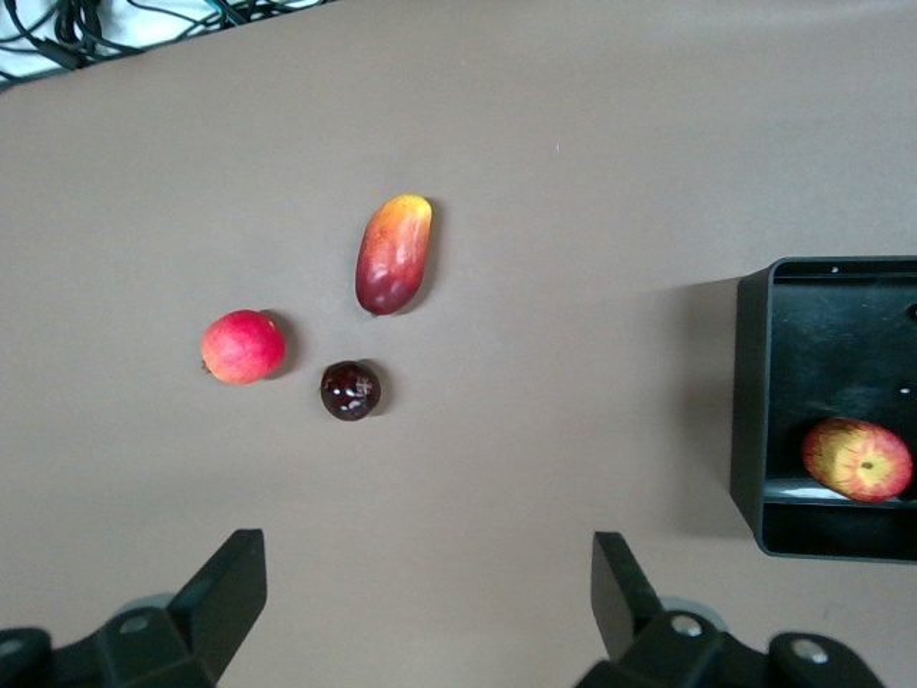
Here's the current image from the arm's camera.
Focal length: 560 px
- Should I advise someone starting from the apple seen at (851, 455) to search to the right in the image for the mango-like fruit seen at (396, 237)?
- No.
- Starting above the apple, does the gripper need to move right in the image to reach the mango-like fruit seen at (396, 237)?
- No.
